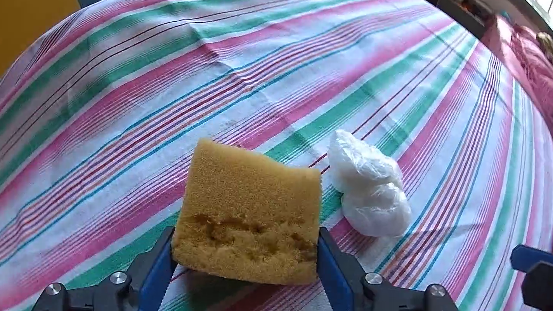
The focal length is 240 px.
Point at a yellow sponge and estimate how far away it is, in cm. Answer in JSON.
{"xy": [250, 206], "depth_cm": 10.7}
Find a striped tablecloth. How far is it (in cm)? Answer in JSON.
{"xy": [133, 113], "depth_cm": 16.8}
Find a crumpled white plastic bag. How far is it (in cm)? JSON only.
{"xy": [366, 190], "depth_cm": 11.1}
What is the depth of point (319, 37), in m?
0.211
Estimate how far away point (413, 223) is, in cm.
12.7
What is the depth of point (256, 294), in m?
0.116
